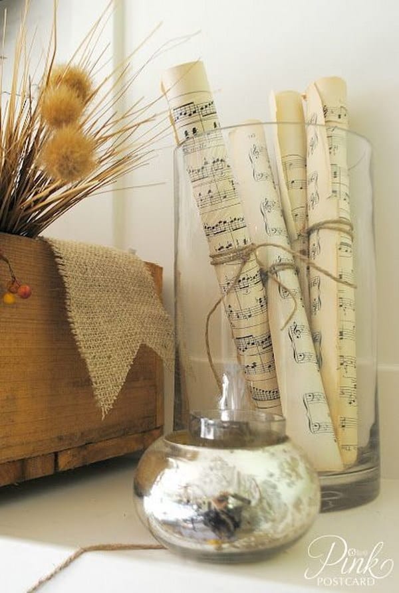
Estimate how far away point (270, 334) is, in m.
0.538
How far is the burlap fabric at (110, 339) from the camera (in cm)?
57.8
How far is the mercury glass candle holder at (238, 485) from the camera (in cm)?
36.5
